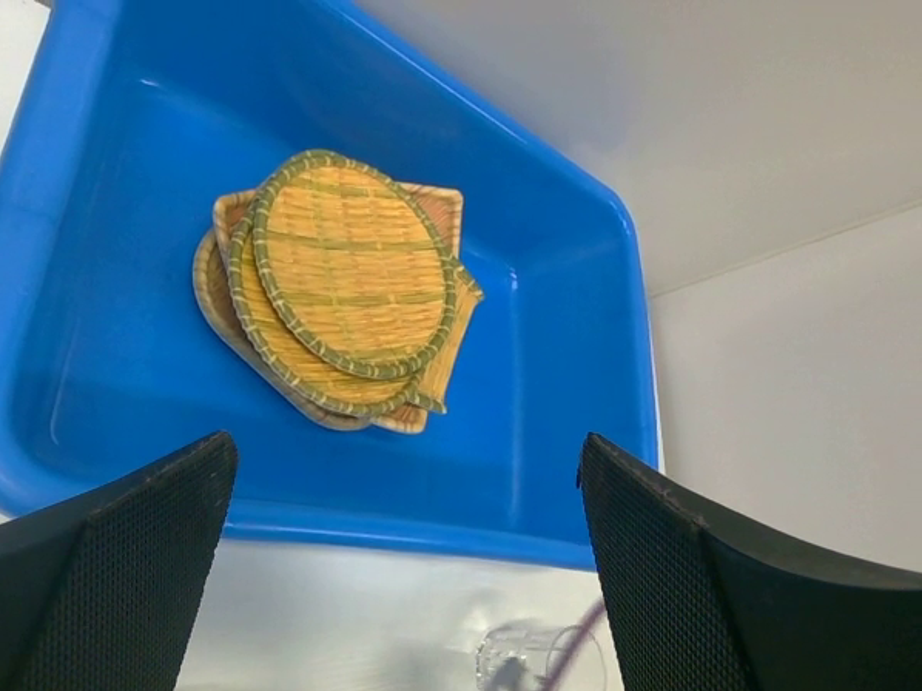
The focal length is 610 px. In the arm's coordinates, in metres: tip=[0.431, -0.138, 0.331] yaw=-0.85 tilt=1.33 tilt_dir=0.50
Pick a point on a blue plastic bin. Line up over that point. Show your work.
Blue plastic bin: pixel (162, 107)
Going straight down, the gripper lands at: (85, 538)
Offset right in the image ≈ -0.012 m (as if seen from straight overhead; perspective puts the point's pixel right of the landing spot)
Offset up in the image ≈ 0.322 m
Image right, in the arm's axes = (cos(yaw), sin(yaw)) = (cos(-0.85), sin(-0.85)) = (0.660, -0.751)
Image up, in the arm's axes = (-sin(yaw), cos(yaw)) = (0.751, 0.660)
Move = offset right * image right + offset up * image up = -0.012 * (0.660, -0.751) + 0.322 * (0.751, 0.660) = (0.234, 0.222) m
New position = tip + move = (0.431, -0.138) + (0.234, 0.222) = (0.665, 0.084) m
Distance to move = sqrt(0.234^2 + 0.222^2) = 0.323 m
Lined up before moving (within 0.02 m)? 0.323 >= 0.02, so no
